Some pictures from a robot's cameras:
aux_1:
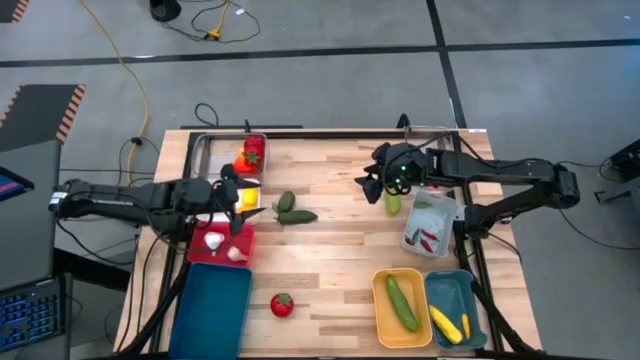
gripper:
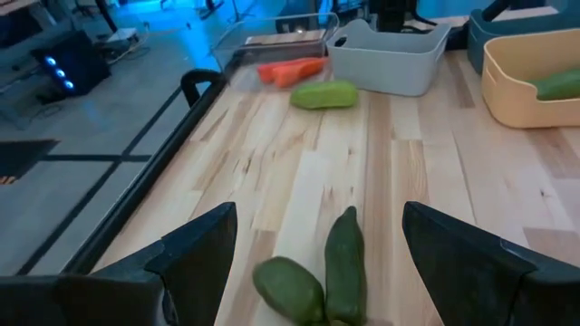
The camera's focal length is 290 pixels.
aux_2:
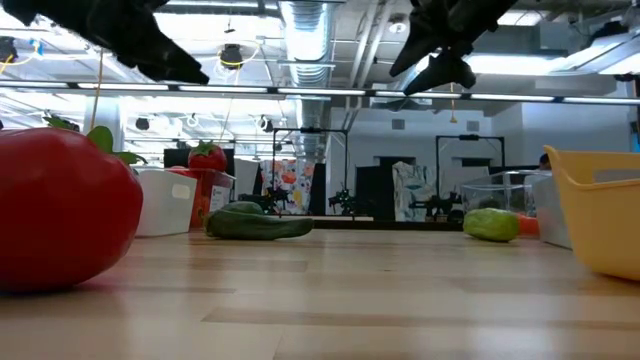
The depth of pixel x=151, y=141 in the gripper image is 2.129 m.
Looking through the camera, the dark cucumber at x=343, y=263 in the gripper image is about 0.284 m away.
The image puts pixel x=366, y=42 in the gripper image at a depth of 0.623 m.
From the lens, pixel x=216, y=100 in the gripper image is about 0.629 m away.
